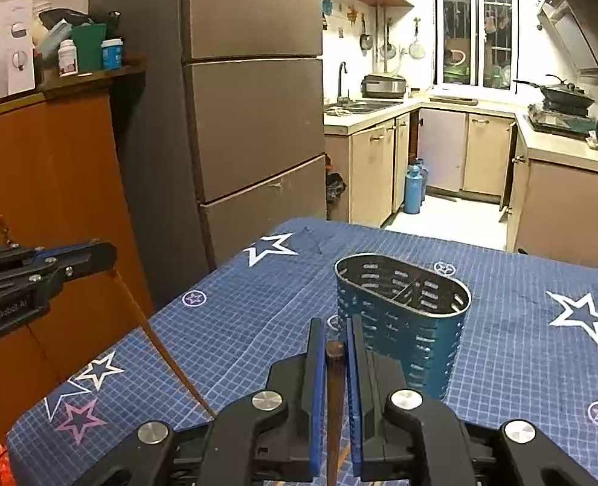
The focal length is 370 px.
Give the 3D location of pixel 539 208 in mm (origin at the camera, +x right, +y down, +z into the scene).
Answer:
(1005, -137, 1320)

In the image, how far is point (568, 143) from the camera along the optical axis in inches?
53.87

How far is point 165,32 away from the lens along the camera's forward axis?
30.27 inches

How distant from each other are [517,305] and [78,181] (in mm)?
1005

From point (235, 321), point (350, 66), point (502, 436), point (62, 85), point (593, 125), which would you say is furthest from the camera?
point (350, 66)

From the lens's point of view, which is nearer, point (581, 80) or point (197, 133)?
point (197, 133)

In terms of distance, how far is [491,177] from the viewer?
2657mm

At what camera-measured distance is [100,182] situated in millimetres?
888

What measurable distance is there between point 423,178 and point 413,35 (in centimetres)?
139.9

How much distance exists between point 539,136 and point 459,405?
5.392ft

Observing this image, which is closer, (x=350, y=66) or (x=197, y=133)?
(x=197, y=133)

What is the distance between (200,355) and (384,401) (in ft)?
1.487

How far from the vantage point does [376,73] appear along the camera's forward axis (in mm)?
3051

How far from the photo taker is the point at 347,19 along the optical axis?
8.331ft

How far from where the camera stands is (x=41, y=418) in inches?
14.33

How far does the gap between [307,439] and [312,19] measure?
4.089 feet

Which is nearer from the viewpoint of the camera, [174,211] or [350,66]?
[174,211]

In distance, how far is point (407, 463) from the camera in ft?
0.203

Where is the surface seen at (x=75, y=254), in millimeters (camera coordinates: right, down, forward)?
(-137, 8, 198)

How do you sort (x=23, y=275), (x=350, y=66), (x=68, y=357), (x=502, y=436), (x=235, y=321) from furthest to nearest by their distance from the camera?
(x=350, y=66) > (x=68, y=357) > (x=235, y=321) > (x=23, y=275) > (x=502, y=436)

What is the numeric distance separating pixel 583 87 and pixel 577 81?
0.961 ft

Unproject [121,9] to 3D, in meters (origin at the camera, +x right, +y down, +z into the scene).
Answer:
(-0.539, -0.670, 0.841)

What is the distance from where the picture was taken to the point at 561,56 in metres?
2.188
